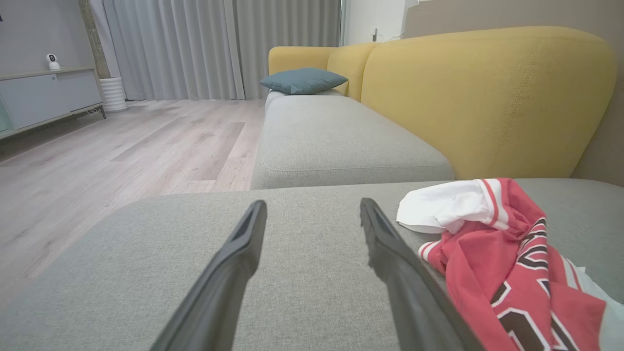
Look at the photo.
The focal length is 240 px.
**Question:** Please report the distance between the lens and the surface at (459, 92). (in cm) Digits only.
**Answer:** 68.6

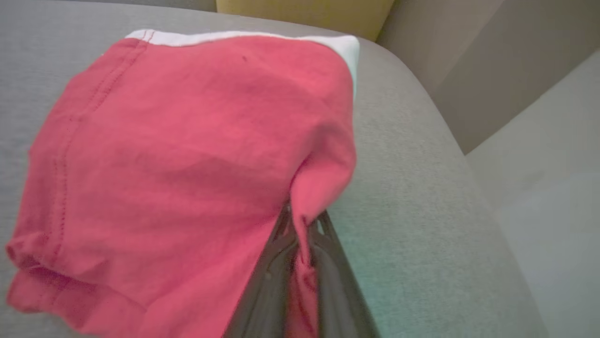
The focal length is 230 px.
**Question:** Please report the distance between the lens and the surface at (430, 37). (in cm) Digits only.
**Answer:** 35.8

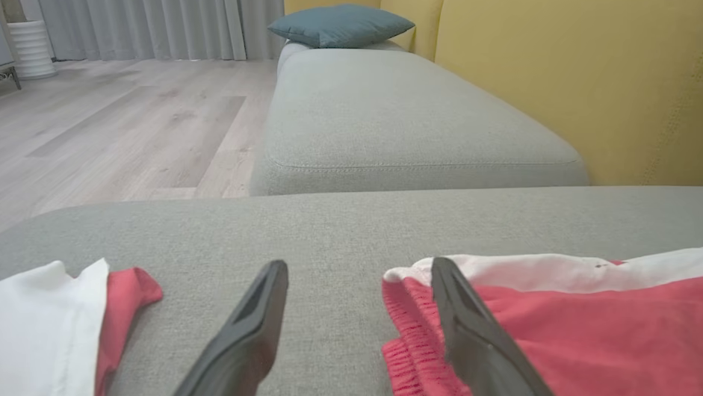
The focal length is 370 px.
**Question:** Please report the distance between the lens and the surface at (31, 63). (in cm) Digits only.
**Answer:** 258.3

